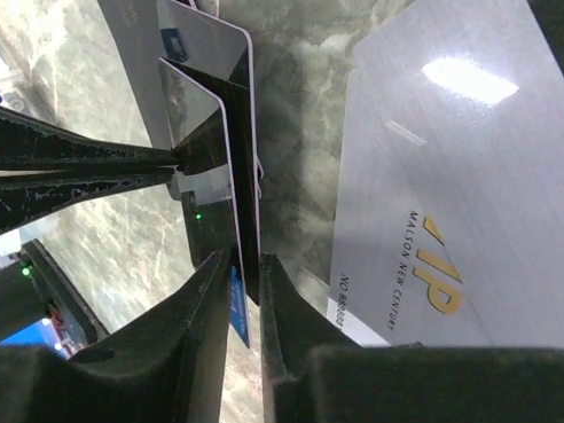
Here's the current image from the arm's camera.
> what is distance of the surface at x=236, y=22 to the camera
1) 261 mm 2) 1058 mm 3) 525 mm 4) 129 mm
4
> Depth of the surface at x=521, y=392 from the viewer?
1) 57 mm 2) 18 mm 3) 10 mm 4) 32 mm
4
> Can you tell me whether the surface at x=166, y=146 or the surface at x=424, y=291 is closer to the camera?
1) the surface at x=166, y=146 2) the surface at x=424, y=291
2
> I want to know how far the surface at x=73, y=0 is from the camera.
1) 98 mm 2) 388 mm 3) 49 mm 4) 195 mm
4
> How far does the camera sit from the surface at x=448, y=218?
1) 44 mm 2) 68 mm 3) 104 mm 4) 28 mm
3
> the depth at the surface at x=188, y=243?
1) 132 mm 2) 210 mm
2
